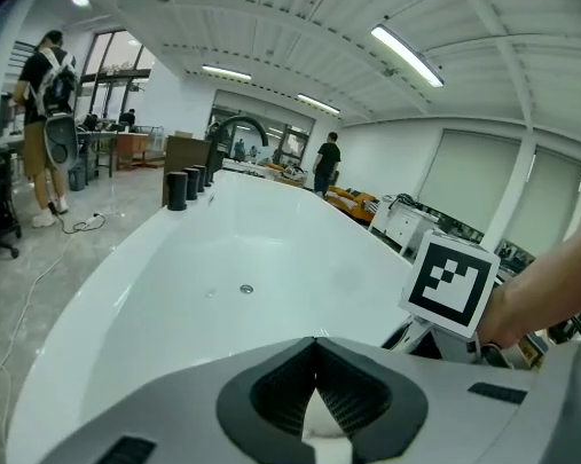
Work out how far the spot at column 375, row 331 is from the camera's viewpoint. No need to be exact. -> approx. 499 mm
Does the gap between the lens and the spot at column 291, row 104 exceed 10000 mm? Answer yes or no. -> no
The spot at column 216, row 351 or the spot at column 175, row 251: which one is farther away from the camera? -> the spot at column 216, row 351
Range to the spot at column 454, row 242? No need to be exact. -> approx. 99 mm
